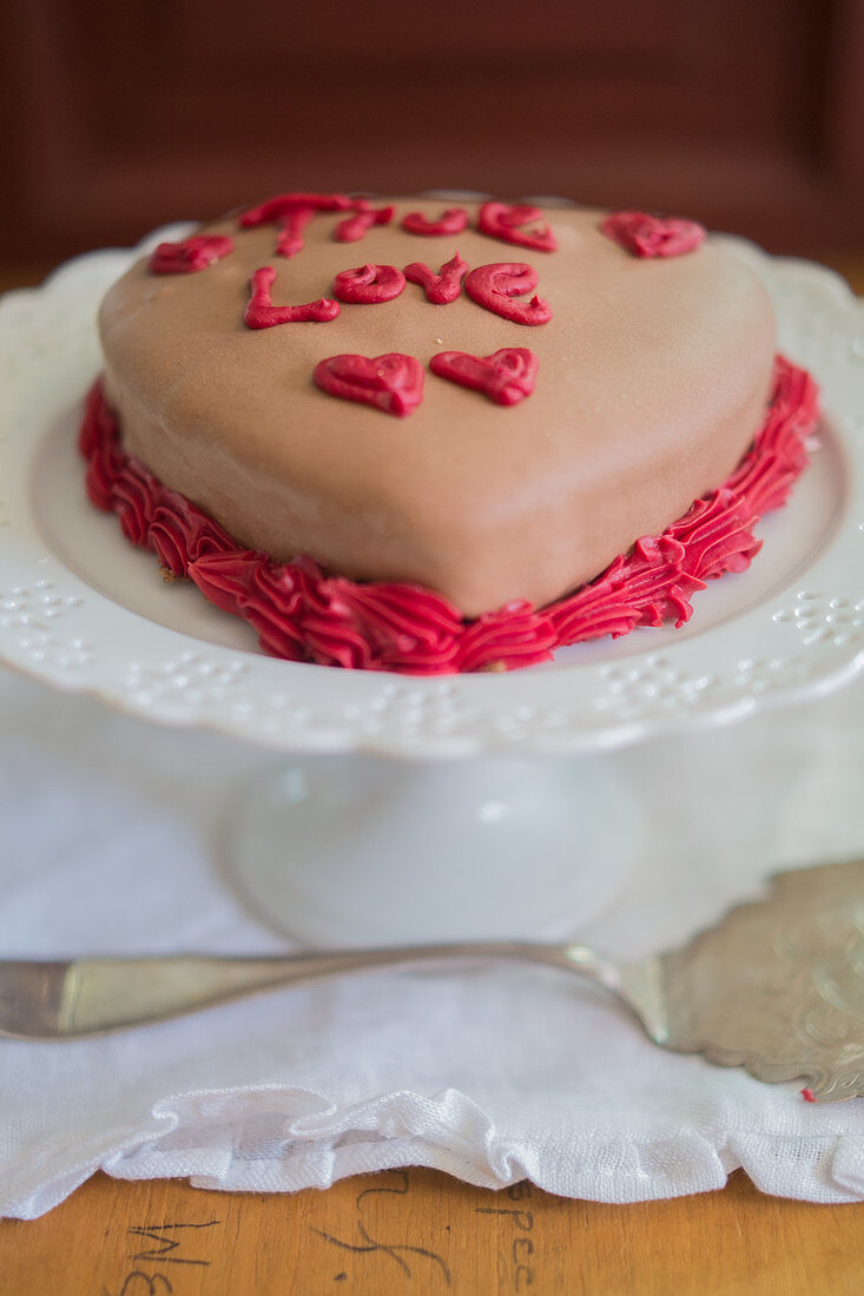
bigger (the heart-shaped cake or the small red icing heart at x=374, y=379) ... the heart-shaped cake
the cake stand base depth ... 24 in
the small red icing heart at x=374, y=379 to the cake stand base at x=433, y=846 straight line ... 6 in
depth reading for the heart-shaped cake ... 20 in
